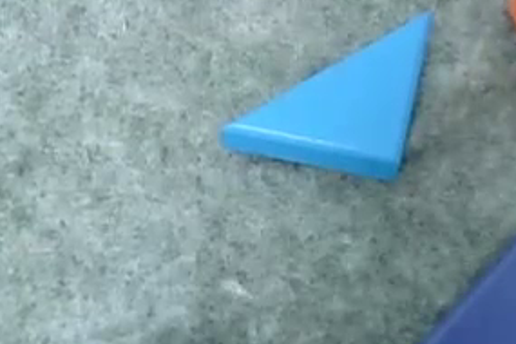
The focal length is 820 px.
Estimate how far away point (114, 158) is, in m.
0.168
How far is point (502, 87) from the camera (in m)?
0.169
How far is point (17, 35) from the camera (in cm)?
17.3
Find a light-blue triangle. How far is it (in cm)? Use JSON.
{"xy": [334, 114], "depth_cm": 16.0}
